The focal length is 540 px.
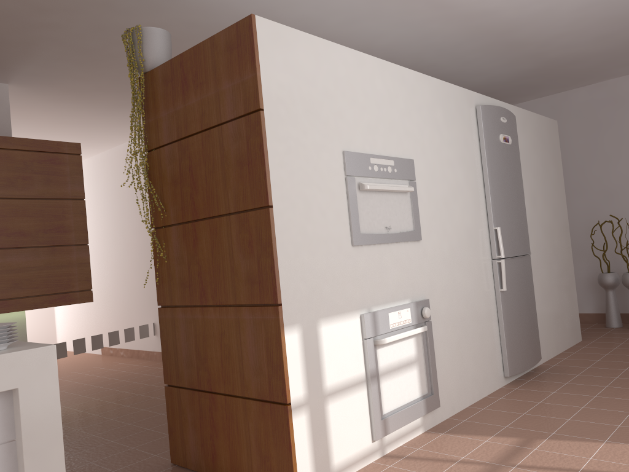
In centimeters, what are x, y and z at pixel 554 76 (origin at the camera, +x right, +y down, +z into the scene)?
(234, -155, 530)

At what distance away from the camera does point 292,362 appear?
2224mm

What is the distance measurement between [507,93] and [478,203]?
8.75 ft

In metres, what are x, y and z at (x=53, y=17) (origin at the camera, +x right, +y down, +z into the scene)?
(-1.51, -1.26, 3.15)

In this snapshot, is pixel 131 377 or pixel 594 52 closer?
pixel 594 52

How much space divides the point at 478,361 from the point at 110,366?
163 inches

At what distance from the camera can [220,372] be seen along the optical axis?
97.1 inches

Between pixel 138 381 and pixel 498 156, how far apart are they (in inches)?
142

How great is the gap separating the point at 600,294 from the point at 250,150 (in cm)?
486

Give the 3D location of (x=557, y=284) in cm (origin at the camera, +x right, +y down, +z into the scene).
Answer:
(204, 40, 457)

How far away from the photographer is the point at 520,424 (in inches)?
113

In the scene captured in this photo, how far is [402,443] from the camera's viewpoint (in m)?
2.73

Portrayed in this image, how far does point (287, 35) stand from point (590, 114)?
4518 millimetres

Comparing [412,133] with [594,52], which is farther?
[594,52]

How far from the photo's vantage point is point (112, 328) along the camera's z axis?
21.9 feet

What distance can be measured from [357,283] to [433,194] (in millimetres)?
917

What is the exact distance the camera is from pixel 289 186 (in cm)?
231

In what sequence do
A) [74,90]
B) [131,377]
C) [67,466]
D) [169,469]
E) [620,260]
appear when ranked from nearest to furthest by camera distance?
[169,469] < [67,466] < [74,90] < [131,377] < [620,260]

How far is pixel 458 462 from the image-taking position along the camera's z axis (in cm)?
244

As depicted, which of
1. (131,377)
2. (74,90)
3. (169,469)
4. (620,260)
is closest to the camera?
(169,469)

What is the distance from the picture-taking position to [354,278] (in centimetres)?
258

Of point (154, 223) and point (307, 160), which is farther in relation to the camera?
point (154, 223)

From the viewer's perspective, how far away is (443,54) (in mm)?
4379
